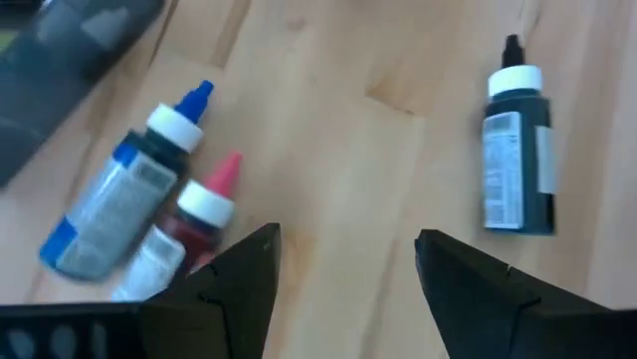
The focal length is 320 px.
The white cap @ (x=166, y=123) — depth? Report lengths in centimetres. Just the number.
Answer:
16.5
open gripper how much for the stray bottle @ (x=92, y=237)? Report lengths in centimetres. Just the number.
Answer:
3.2
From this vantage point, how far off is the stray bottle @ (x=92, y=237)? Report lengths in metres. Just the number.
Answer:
0.152
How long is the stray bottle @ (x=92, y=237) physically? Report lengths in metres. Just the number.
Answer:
0.118
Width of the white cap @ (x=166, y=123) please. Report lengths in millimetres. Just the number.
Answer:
14
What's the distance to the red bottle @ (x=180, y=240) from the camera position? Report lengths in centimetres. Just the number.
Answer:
15.5
